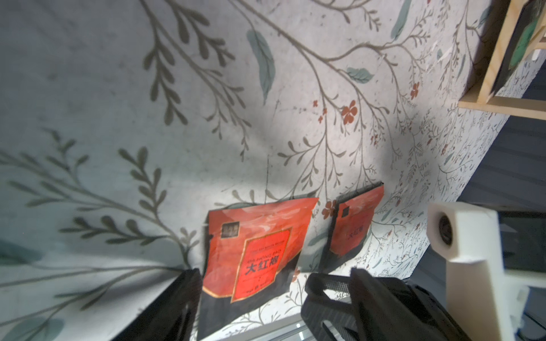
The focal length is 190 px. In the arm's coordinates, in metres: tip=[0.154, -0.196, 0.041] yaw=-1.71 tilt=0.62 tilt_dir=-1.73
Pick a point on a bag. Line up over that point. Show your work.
Bag: at (256, 235)
Spot straight below the gripper: (247, 244)
Gap right in the picture ≈ 0.007 m
Gap up in the picture ≈ 0.003 m
Picture right, in the arm's axes = (cos(yaw), sin(yaw)) = (cos(-1.71), sin(-1.71)) = (-0.139, -0.990)
Picture up, in the arm's axes = (-sin(yaw), cos(yaw)) = (0.990, -0.139)
Move = gap right × picture right + gap up × picture up = 0.007 × (-0.139, -0.990) + 0.003 × (0.990, -0.139) = (0.002, -0.007) m
New position = tip + move = (0.154, -0.196) + (0.002, -0.007) = (0.156, -0.203) m
Length of the move = √(0.002² + (-0.007)²) = 0.007 m
Already lined up (within 0.02 m)? 0.007 < 0.02, so yes
